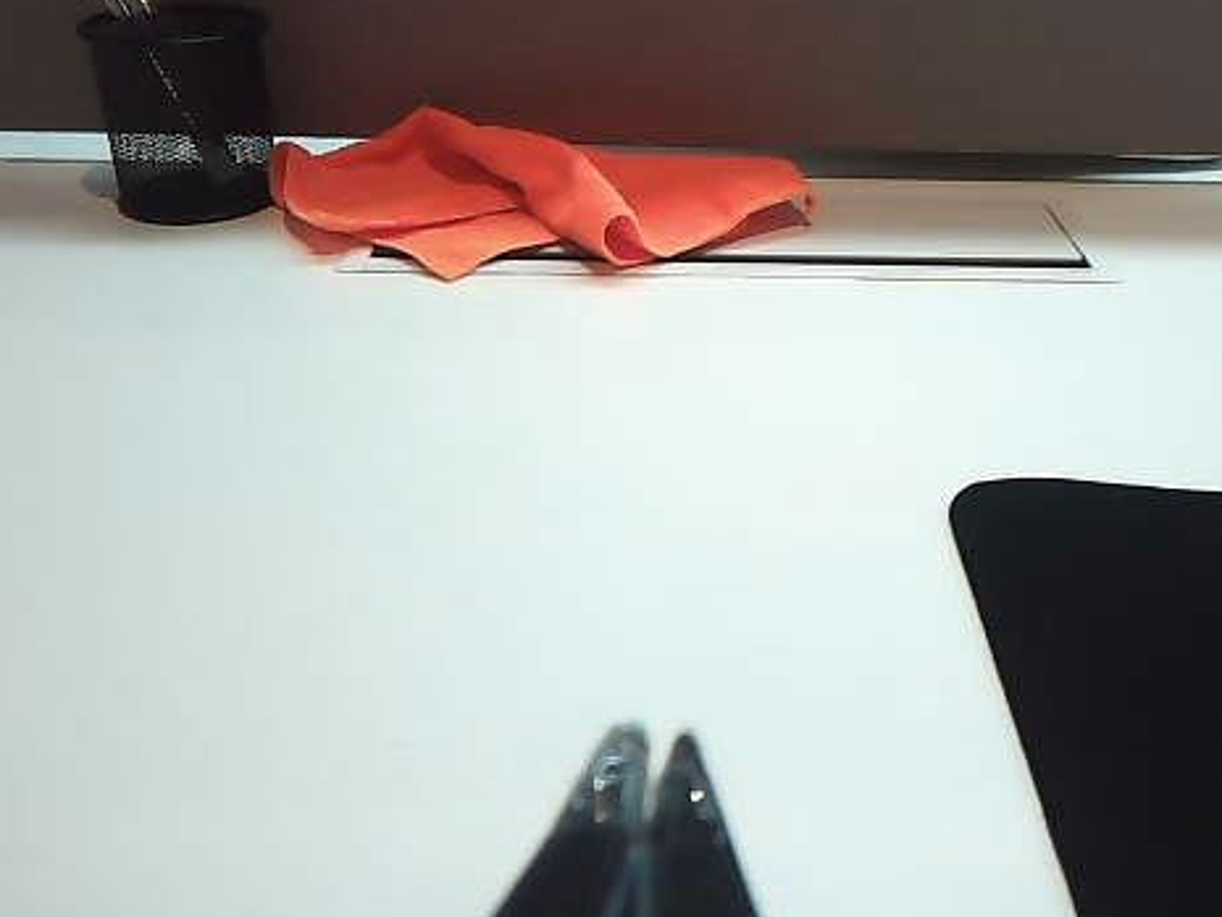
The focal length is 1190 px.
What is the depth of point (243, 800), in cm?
30.0
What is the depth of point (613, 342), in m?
0.533
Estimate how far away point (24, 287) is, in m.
0.563
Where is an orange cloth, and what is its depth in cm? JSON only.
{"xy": [442, 190], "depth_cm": 65.6}
